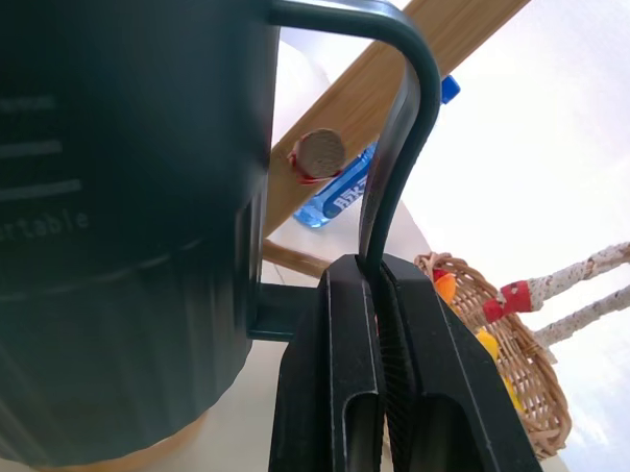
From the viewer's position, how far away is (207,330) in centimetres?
9.0

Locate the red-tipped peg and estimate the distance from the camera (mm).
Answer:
(318,152), 145 mm

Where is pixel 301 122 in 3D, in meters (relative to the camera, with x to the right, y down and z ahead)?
(-0.005, -0.041, 0.150)

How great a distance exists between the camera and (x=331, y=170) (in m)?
0.150

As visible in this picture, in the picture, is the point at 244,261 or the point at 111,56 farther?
the point at 244,261

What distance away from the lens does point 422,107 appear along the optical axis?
70 mm

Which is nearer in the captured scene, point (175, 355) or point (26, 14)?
point (26, 14)

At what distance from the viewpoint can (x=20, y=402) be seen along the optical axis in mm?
82

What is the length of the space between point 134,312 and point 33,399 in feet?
0.105

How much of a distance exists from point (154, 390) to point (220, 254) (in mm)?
38

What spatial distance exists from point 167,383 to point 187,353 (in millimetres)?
11

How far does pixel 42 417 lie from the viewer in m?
0.087

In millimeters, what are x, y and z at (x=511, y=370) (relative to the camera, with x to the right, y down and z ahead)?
(174, 119, 363)

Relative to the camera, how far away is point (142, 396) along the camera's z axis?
92mm

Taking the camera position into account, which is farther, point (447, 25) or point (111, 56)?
point (447, 25)

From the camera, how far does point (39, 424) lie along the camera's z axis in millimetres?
88

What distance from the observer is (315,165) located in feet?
0.484
